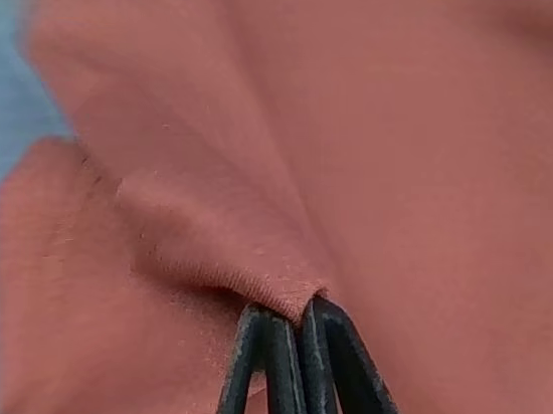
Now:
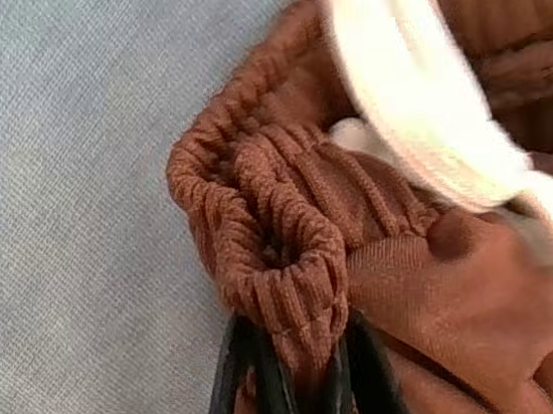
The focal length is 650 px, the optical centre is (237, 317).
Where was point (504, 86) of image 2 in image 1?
out of view
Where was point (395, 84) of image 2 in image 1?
out of view
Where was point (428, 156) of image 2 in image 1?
out of view
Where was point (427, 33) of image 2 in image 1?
out of view
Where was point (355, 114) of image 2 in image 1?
out of view
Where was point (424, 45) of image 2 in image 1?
out of view
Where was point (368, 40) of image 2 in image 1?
out of view
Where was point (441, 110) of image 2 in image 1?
out of view
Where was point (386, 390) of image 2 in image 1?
on the gripper
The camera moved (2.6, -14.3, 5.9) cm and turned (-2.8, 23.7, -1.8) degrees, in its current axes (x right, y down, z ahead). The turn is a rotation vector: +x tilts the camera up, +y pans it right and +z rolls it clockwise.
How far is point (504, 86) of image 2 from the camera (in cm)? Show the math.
Match in image 1: out of view, so can't triangulate
Depth ~ 15.4 cm
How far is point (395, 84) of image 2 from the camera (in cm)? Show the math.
Match in image 1: out of view, so can't triangulate
Depth ~ 12.9 cm
